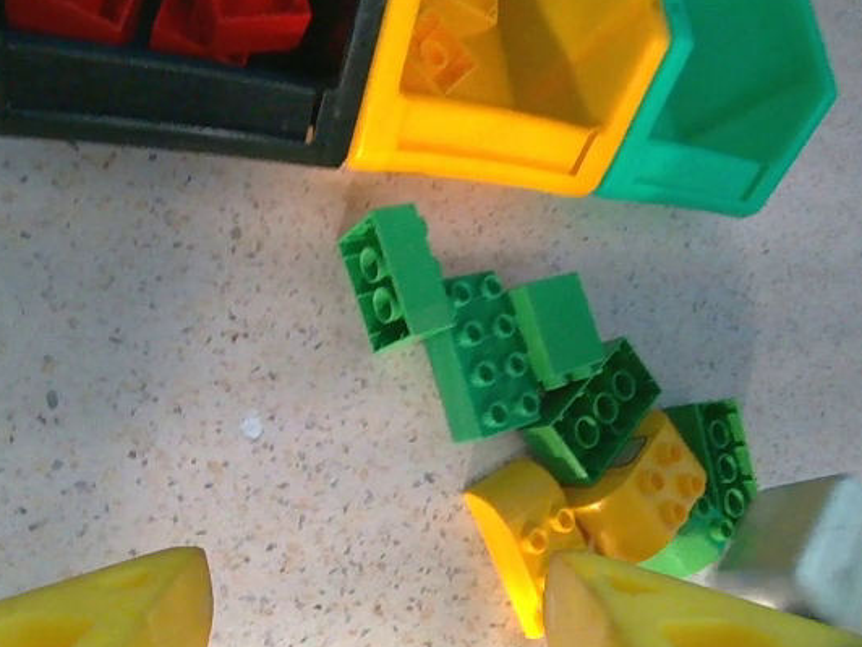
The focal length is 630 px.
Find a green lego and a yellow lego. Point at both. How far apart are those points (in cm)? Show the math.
Green lego: pixel (394, 271), depth ≈ 22.1 cm
Yellow lego: pixel (517, 506), depth ≈ 24.0 cm
Difference across the image ≈ 9.9 cm
Depth difference = 24.0 - 22.1 = 1.9 cm
Distance = √(difference across the image² + depth difference²) = √(9.9² + 1.9²) = 10.1 cm
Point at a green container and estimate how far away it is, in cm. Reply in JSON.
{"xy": [744, 86], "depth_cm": 32.7}
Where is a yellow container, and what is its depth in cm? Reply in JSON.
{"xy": [556, 85], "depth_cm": 28.2}
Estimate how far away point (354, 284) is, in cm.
24.7
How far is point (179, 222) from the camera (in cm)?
22.3
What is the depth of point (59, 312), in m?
0.200
